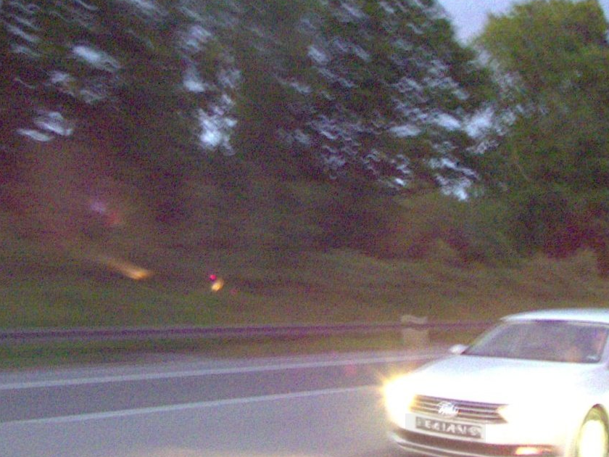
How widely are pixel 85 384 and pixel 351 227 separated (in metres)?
35.7

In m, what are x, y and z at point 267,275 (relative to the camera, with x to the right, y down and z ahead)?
(-1.47, 1.77, 28.03)

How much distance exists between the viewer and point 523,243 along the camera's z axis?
62002mm

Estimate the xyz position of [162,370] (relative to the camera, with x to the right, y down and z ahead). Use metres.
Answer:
(-3.17, 3.04, 15.73)

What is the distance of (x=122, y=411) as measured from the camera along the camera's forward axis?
9.56 m

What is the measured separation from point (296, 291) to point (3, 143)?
44.4 feet

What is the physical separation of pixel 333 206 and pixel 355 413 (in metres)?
39.9

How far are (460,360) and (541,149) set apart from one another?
63414 mm

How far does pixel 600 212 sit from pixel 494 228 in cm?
1021

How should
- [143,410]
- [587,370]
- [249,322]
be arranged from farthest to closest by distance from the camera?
[249,322] → [143,410] → [587,370]

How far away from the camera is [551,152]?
63.0 meters

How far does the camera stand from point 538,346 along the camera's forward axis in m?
8.58

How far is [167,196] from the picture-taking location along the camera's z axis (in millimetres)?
36527

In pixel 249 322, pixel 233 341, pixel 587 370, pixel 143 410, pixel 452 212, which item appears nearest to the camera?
pixel 587 370

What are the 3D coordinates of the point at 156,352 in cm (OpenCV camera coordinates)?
(-404, 327, 1924)

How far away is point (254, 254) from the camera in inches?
1108

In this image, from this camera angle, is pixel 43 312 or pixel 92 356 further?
pixel 43 312

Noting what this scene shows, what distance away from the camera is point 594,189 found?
62.7 meters

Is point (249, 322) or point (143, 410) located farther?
point (249, 322)

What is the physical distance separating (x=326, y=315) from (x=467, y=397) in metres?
21.7

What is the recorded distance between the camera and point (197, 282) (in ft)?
85.2

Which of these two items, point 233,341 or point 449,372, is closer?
point 449,372

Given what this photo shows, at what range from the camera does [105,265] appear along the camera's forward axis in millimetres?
22844
